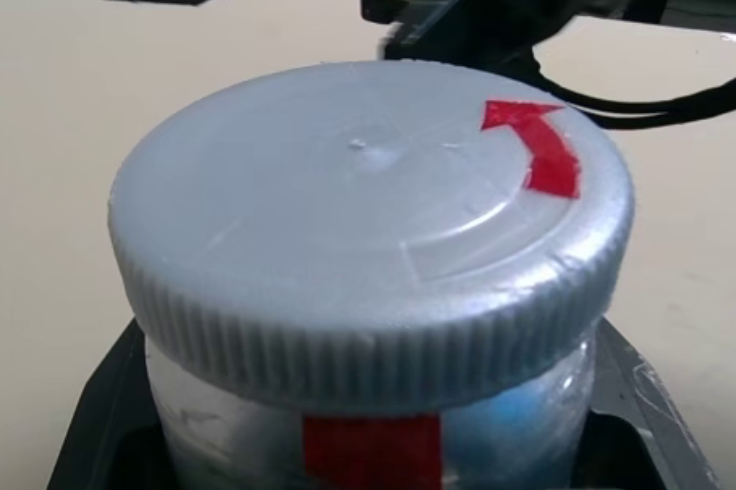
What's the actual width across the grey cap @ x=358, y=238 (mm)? Somewhere near 54 millimeters.
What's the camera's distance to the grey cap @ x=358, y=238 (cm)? Close to 6 centimeters.
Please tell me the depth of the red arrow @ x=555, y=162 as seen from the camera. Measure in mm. Around 72 millimeters.
